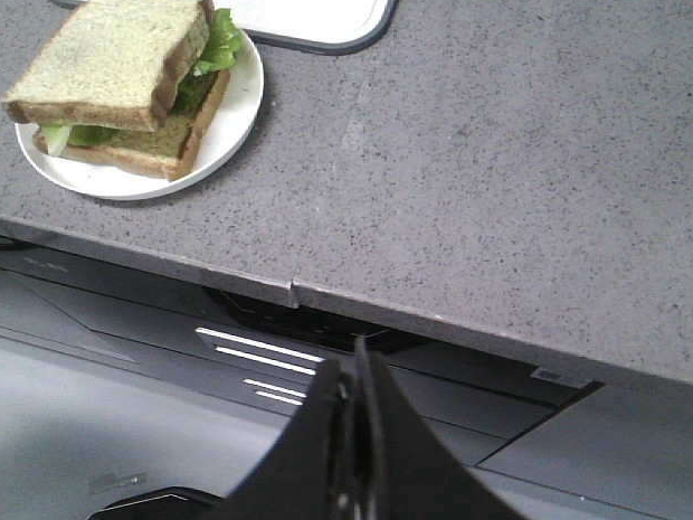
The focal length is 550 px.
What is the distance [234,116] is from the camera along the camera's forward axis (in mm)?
410

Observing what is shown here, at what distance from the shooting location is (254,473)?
0.07m

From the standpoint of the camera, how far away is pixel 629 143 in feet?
1.27

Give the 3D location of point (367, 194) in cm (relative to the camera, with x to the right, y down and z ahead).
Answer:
(1.4, -4.6, 38.1)

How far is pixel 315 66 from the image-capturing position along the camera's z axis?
436mm

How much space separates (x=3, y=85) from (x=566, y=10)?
0.46 meters

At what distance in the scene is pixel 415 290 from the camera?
34.8 centimetres

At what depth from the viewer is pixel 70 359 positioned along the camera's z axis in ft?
4.17

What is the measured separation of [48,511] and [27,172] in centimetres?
99.8

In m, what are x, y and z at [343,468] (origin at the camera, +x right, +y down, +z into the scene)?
(0.000, 0.031, 0.084)

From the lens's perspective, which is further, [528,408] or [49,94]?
[528,408]

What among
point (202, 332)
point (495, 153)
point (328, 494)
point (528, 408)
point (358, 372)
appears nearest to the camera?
point (328, 494)

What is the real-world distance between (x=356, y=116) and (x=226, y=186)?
0.11m

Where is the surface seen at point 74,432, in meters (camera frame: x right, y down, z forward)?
(-0.587, 0.371, 1.201)

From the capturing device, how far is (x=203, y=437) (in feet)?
3.88

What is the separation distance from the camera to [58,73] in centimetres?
36.1

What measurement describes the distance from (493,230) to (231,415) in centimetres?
97.2

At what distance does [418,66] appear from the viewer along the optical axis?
430mm

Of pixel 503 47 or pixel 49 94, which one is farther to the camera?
pixel 503 47

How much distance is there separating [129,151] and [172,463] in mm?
953

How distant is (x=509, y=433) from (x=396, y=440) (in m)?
0.68

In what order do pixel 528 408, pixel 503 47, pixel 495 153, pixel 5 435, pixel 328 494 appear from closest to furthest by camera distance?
pixel 328 494 → pixel 495 153 → pixel 503 47 → pixel 528 408 → pixel 5 435
